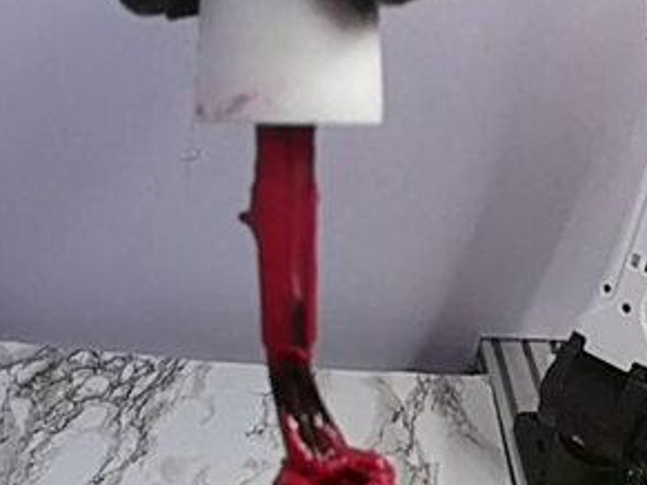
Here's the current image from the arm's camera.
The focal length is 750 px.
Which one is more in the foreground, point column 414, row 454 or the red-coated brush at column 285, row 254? The red-coated brush at column 285, row 254.
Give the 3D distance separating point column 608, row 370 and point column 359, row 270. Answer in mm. 293mm.
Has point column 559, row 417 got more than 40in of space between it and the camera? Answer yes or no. No.
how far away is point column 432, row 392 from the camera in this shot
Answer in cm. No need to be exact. 65cm.
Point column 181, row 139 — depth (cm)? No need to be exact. 64cm.
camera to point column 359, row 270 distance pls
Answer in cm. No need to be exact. 69cm.
